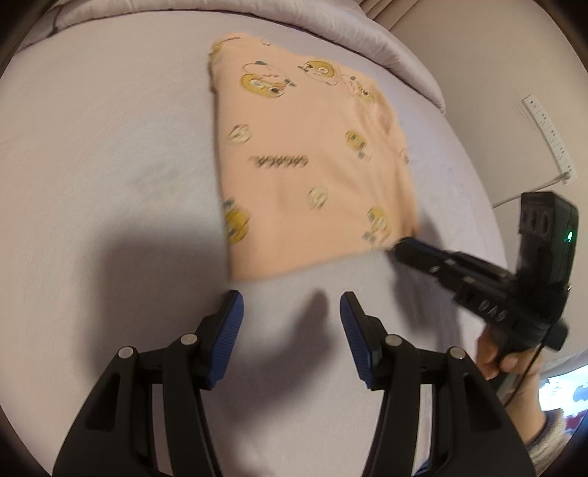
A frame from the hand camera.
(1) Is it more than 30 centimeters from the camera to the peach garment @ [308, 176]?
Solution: no
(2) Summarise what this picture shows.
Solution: A folded peach cloth with a yellow cartoon print lies on a pale surface, with black gripper jaws in the foreground and a hand holding another black gripper at the right.
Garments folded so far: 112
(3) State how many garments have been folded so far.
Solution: So far, 112 garments have been folded.
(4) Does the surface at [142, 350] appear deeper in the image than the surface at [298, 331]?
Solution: no
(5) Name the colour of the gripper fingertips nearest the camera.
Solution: The fingertips are dark blue.
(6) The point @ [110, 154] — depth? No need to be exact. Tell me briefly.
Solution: That's 9 centimeters.
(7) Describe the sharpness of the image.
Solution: Slightly soft and blurry.
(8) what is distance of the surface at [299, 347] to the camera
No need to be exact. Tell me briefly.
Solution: Somewhere near 11 centimeters.
